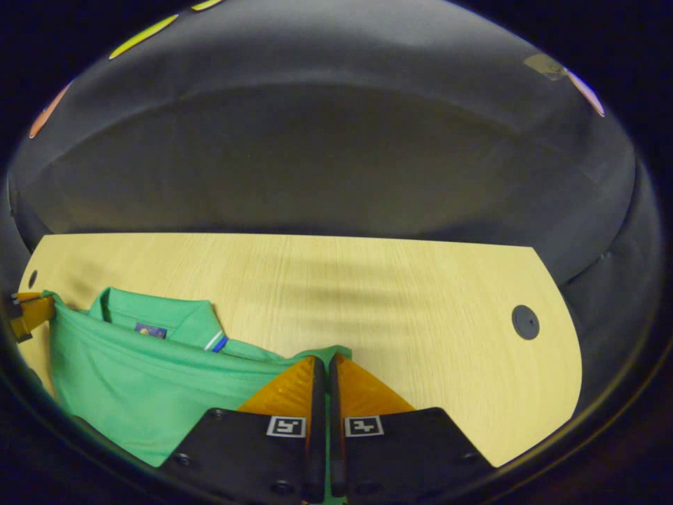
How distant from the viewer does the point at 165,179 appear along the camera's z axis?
7.20 inches

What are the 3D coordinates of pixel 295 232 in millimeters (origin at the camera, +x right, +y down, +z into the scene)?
(-49, -28, 269)

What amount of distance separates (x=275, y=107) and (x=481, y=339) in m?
0.307

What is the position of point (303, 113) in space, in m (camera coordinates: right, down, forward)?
(-0.026, -0.133, 0.155)

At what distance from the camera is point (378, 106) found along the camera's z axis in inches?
5.94

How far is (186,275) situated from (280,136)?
183mm

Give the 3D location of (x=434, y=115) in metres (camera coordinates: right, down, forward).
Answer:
(0.090, -0.141, 0.154)

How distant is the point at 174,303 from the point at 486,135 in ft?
1.184

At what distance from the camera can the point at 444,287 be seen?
0.730 feet

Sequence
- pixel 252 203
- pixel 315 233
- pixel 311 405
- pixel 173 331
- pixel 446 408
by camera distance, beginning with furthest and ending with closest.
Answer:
pixel 315 233
pixel 252 203
pixel 173 331
pixel 446 408
pixel 311 405

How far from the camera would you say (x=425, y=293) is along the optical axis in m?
0.215

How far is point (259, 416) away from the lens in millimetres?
60

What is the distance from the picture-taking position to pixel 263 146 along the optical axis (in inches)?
6.94

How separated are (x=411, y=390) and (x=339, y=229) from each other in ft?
0.685

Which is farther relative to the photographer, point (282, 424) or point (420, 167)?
point (420, 167)

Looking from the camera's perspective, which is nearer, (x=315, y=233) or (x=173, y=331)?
(x=173, y=331)

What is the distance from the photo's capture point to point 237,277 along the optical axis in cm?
20.7

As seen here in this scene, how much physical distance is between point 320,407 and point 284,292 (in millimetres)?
136

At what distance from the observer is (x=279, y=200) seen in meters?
0.228

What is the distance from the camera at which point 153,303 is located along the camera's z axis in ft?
0.523

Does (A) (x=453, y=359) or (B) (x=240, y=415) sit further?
(A) (x=453, y=359)

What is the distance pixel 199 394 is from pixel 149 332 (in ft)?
0.273

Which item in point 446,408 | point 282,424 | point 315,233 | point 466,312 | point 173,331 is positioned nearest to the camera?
point 282,424
